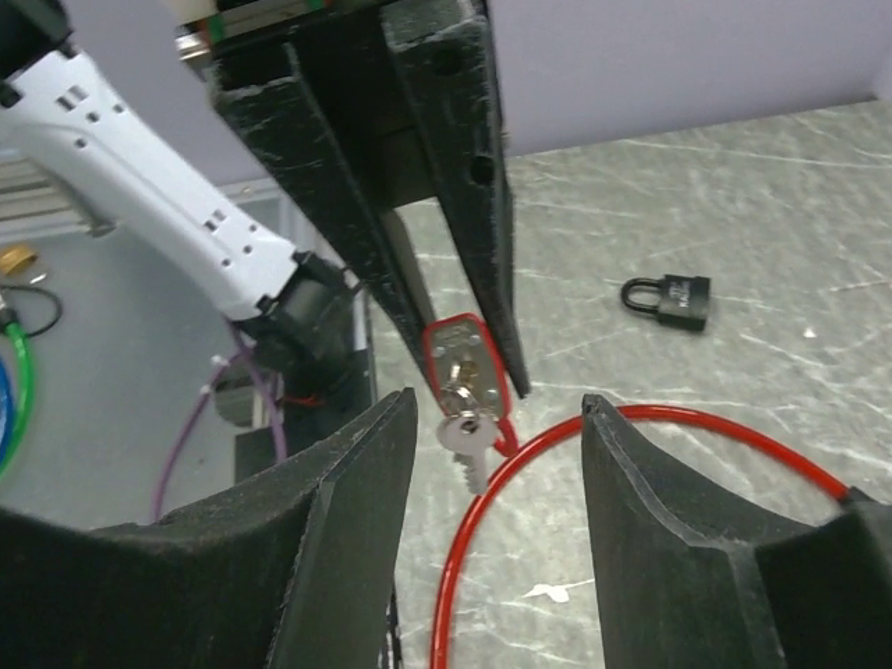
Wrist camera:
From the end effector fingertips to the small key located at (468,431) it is 2.4 cm.
